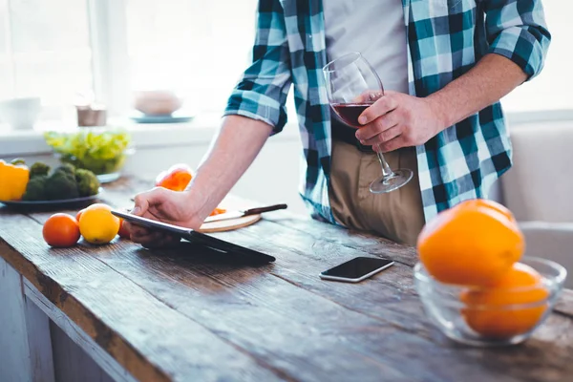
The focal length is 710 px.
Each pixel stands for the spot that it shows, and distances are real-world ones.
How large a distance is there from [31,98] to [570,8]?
7.84 feet

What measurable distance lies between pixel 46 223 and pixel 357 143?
659 mm

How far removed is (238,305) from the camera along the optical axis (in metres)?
0.96

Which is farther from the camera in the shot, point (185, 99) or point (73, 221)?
point (185, 99)

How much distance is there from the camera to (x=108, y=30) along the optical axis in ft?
8.97

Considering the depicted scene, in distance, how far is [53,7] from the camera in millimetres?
2654

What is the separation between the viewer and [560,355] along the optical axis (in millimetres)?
742

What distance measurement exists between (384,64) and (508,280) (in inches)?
32.0

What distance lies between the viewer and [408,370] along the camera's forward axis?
0.72 m

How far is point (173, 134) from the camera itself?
2.57 meters

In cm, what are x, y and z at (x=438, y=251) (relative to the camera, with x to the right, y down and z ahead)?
(16, 6, 73)

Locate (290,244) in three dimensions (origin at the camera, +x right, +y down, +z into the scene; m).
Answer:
(0.01, 0.10, 1.34)

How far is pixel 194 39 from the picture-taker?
289 centimetres

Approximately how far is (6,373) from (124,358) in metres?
0.90

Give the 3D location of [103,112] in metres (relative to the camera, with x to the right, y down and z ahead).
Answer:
(-0.65, -0.28, 2.52)

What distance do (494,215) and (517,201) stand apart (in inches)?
78.2

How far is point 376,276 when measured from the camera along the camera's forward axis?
1.07 m

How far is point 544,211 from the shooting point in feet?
8.50

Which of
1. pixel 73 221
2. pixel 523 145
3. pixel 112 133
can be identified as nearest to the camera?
pixel 73 221

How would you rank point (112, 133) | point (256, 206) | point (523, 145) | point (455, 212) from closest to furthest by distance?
point (455, 212), point (256, 206), point (112, 133), point (523, 145)

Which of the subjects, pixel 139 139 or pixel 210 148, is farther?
pixel 139 139

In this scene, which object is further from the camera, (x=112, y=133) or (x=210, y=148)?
(x=112, y=133)

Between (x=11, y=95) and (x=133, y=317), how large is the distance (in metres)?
2.00
